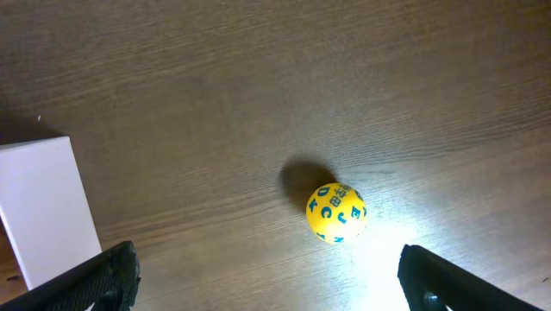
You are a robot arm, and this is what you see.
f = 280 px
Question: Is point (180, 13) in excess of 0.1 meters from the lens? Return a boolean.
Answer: True

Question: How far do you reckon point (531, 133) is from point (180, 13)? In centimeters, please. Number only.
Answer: 45.8

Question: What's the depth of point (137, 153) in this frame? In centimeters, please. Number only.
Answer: 30.2

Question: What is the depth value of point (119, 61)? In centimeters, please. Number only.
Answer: 28.2

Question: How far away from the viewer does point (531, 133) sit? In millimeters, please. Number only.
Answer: 369

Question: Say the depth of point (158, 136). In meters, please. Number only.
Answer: 0.302

